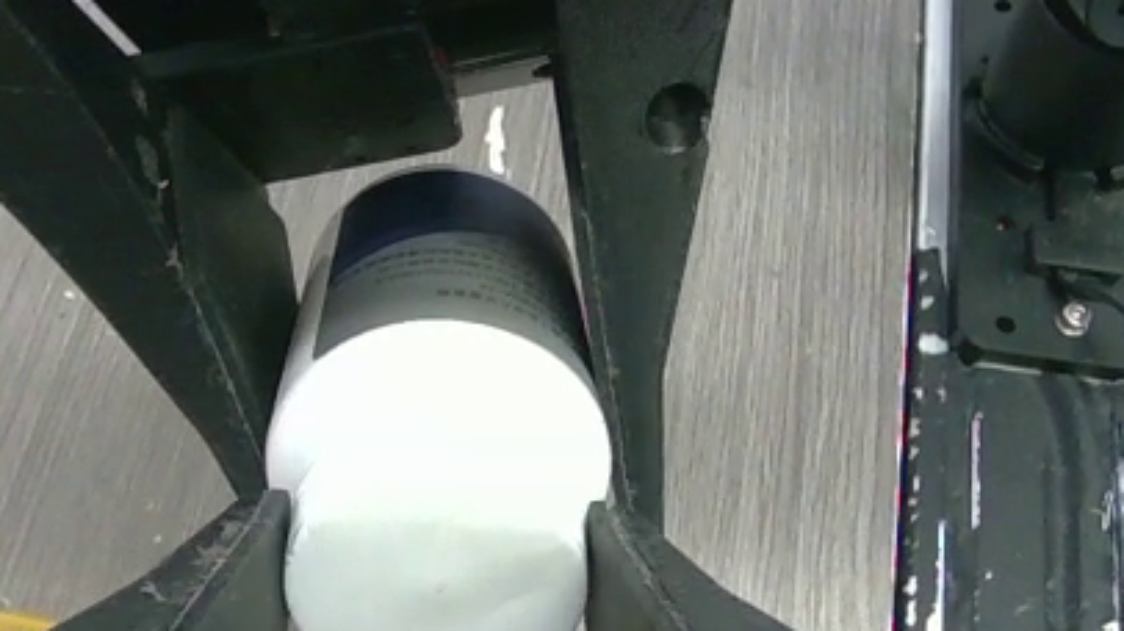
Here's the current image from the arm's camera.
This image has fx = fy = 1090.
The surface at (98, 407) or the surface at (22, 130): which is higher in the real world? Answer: surface at (22, 130)
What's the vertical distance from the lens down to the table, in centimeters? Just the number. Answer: 32.3
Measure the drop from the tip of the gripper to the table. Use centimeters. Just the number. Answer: 18.2
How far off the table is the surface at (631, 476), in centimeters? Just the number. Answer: 16.5
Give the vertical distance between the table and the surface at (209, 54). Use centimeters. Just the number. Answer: 20.8
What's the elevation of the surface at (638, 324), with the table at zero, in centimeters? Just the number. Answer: 18.9
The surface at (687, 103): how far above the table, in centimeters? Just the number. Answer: 21.7
